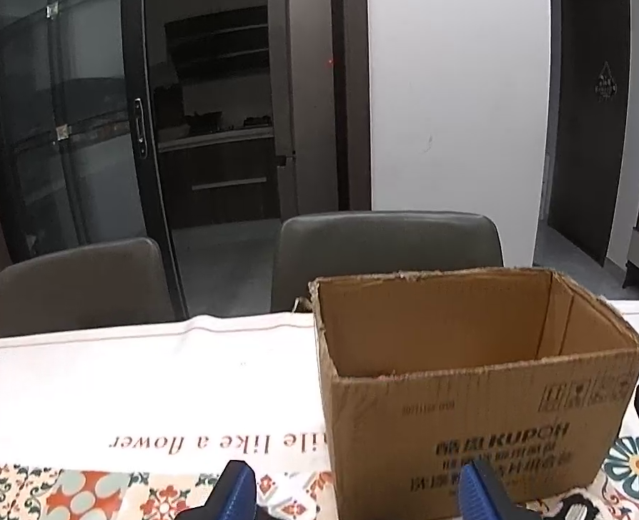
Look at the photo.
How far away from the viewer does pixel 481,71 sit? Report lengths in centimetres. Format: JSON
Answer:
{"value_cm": 123.4}
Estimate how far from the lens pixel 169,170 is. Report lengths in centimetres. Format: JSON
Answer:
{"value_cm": 328.1}
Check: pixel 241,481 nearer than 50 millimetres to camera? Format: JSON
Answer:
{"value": false}
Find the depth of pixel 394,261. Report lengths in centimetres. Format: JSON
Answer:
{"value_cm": 68.5}
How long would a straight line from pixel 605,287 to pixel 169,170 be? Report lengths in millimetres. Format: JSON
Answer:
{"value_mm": 3176}
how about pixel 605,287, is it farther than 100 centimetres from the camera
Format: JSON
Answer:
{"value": true}
